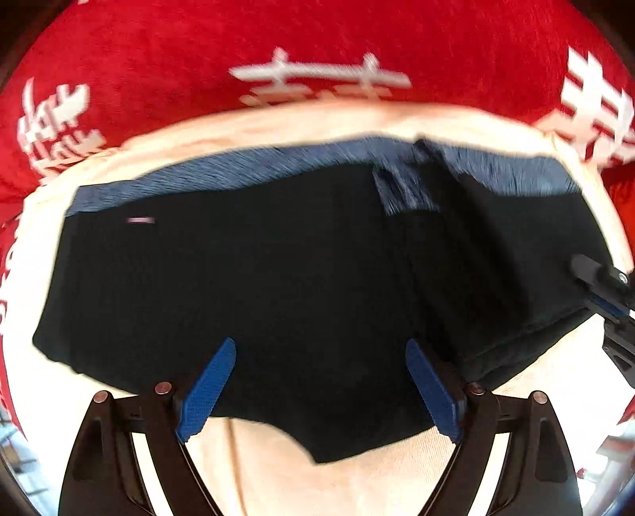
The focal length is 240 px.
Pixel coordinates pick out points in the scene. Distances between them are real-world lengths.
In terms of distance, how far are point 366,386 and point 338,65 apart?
222 mm

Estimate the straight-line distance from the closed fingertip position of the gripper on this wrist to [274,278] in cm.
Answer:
4.1

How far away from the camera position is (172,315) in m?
0.14

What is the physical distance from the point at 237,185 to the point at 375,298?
0.12 metres

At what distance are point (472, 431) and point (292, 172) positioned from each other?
0.573 ft

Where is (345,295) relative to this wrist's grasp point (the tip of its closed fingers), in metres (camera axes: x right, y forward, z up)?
(0.015, 0.006, 0.020)

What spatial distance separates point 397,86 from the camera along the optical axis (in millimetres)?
159

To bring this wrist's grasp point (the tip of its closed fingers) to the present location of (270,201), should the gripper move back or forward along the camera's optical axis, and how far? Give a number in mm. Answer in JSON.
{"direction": "forward", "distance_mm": 28}

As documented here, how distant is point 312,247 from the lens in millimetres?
147

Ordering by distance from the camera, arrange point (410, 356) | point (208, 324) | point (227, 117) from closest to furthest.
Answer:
1. point (410, 356)
2. point (208, 324)
3. point (227, 117)

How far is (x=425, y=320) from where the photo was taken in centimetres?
12.2

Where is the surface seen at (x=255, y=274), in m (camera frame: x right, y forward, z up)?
(-0.038, 0.145, -0.003)

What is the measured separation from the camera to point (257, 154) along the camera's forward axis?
172 millimetres

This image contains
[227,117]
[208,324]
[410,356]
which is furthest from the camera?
[227,117]

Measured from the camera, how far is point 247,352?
0.13 m

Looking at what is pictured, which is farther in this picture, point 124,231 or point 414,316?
point 124,231

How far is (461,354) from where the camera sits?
10.0 centimetres

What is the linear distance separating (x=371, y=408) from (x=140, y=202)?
9.04 inches

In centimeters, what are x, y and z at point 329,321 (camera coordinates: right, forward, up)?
(0.6, 13.2, -2.9)

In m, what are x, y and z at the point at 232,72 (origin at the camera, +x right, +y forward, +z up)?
(-0.068, 0.138, 0.154)

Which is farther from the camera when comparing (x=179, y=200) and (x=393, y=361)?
(x=179, y=200)

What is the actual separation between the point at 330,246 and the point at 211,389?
3.99 inches

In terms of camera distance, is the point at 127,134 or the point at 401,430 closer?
the point at 401,430

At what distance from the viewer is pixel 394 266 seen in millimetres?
137

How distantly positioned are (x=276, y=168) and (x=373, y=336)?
13.0cm

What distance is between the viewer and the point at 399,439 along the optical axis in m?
0.11

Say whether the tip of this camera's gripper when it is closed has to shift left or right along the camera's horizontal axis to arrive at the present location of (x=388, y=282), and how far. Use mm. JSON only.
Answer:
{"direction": "right", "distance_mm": 40}
